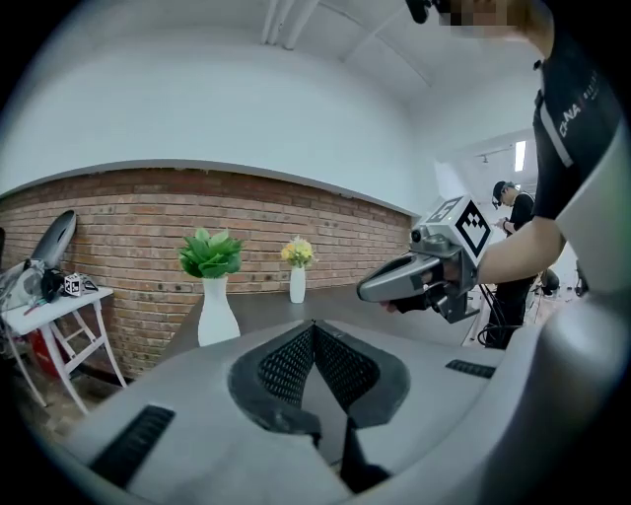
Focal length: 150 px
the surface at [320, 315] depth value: 0.597 meters.
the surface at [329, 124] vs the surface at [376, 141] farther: The surface at [376, 141].
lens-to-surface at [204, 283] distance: 0.284 meters.
